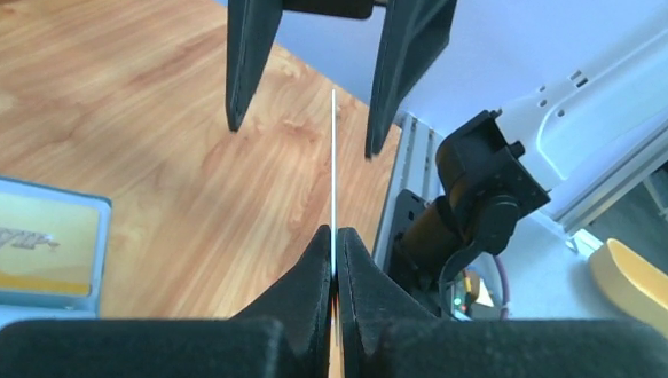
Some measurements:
I'm trying to figure out how much farther back pixel (x=406, y=162) is than pixel (x=110, y=204). Any idea? Answer in cm. Number only.
29.7
If you measured from the camera, would pixel (x=476, y=88) or pixel (x=582, y=309) be closer?
pixel (x=582, y=309)
Quick one: depth of pixel (x=383, y=290)? Answer in cm. Number only.
9.6
How far from the camera would you say pixel (x=108, y=28) is? Answer in cm. Number only.
46.7
In this picture, how far from the camera is pixel (x=405, y=197)? Answer in cm. Number only.
53.1
